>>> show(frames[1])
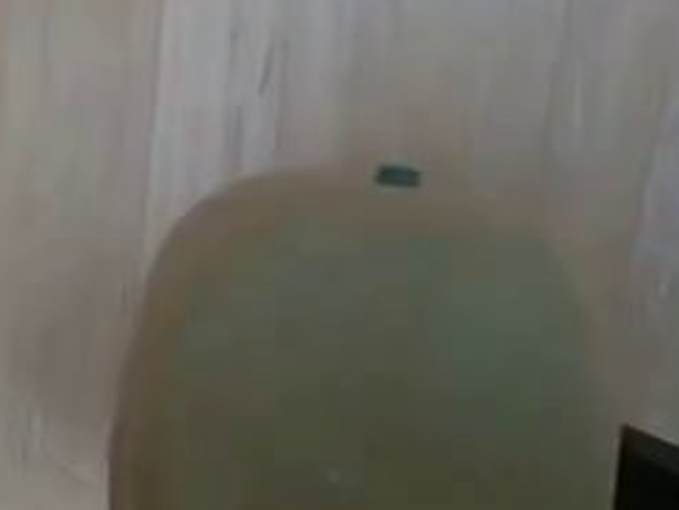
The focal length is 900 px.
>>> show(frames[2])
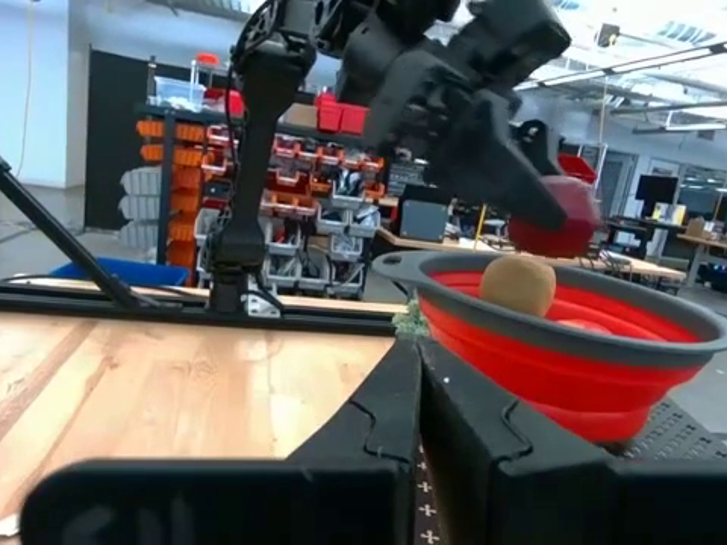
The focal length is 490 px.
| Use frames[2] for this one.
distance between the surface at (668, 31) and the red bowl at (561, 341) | 553.9cm |
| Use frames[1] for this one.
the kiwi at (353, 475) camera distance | 7.4cm |
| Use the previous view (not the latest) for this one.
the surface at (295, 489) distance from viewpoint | 7.3cm |
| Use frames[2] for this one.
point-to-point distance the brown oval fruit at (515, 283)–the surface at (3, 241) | 453.0cm |
